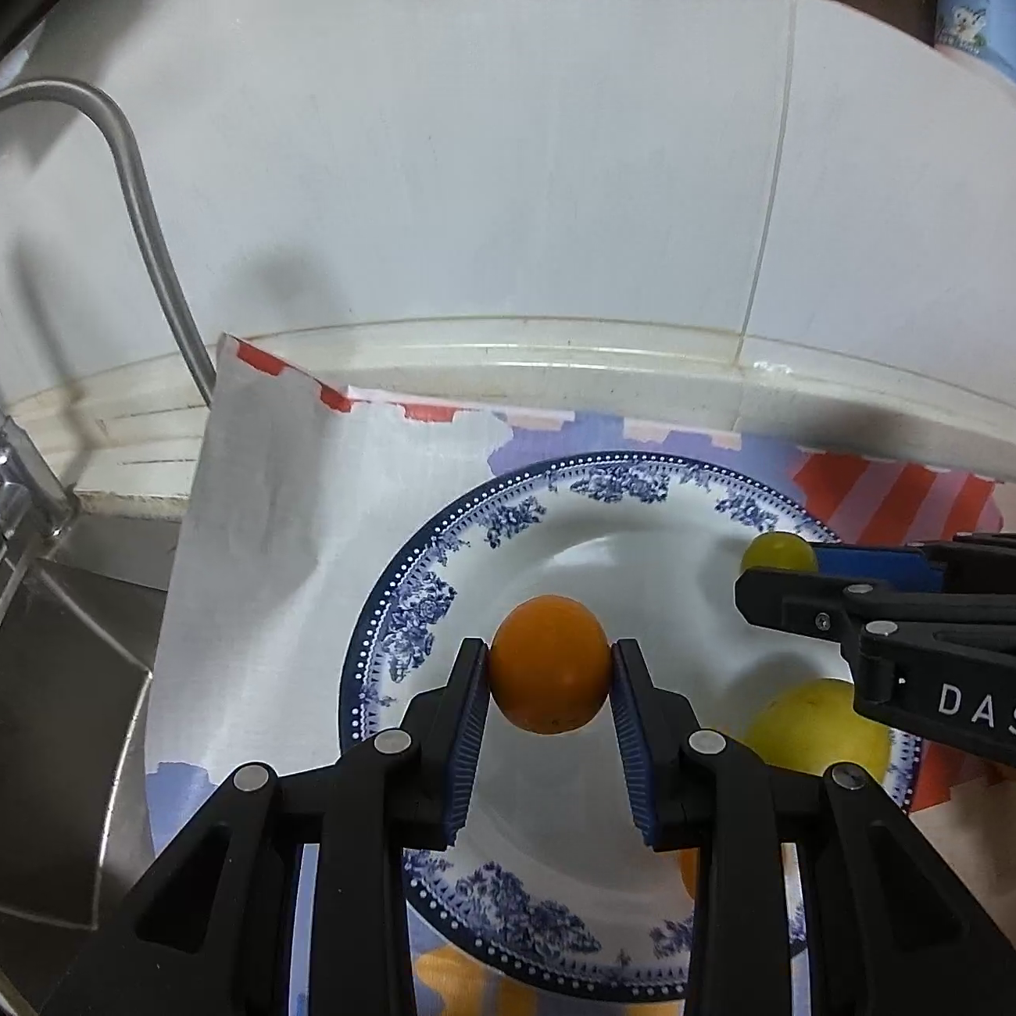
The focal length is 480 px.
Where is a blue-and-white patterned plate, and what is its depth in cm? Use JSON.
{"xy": [547, 887], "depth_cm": 11.6}
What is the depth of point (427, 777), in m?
0.07
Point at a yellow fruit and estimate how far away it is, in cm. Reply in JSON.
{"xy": [786, 552], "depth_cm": 15.1}
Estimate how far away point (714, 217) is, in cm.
16.8
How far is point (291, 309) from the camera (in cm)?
21.5
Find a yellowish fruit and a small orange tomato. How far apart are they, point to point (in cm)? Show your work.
Yellowish fruit: at (812, 728), depth: about 11.0 cm
Small orange tomato: at (552, 650), depth: about 11.0 cm
Difference in the image plane: about 7.7 cm
Depth difference = 11.0 - 11.0 = 0.0 cm
Straight-line distance = sqrt(difference in the image plane^2 + depth difference^2) = sqrt(7.7^2 + 0.0^2) = 7.7 cm
